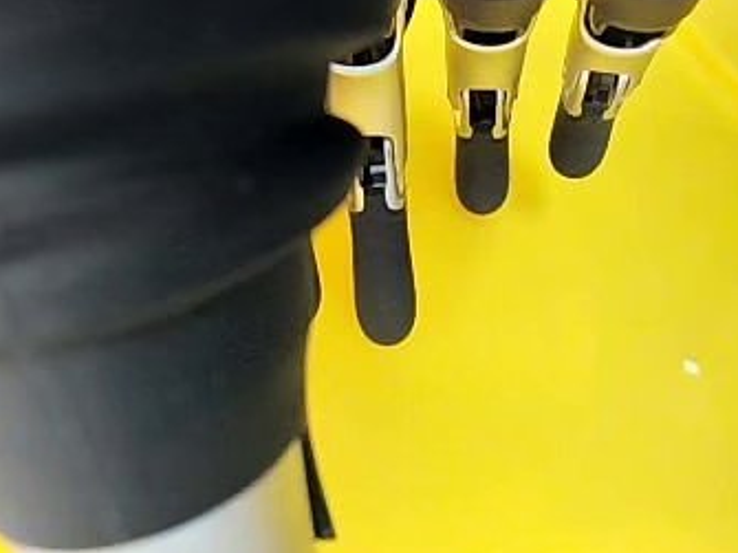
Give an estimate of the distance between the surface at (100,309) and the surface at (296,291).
Estimated: 0.018 m.
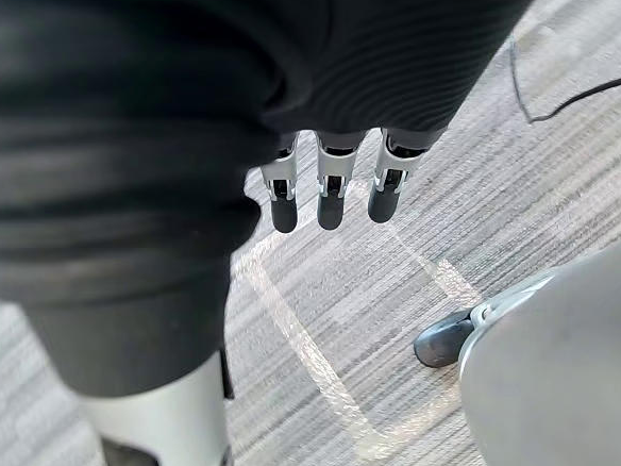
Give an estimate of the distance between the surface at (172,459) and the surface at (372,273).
Estimated: 0.537 m.
